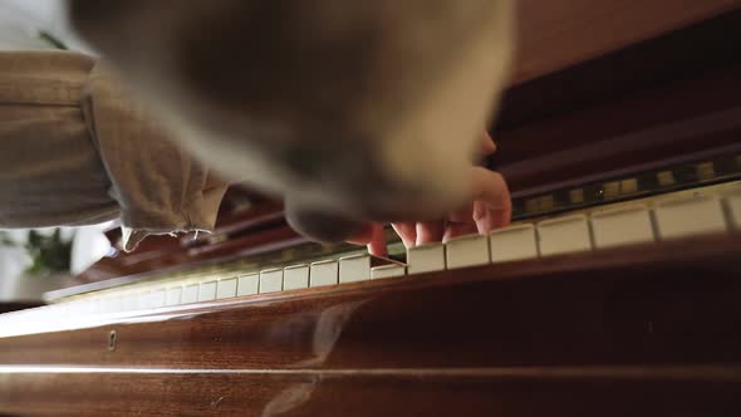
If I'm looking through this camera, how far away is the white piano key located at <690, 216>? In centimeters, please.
19.2 cm.
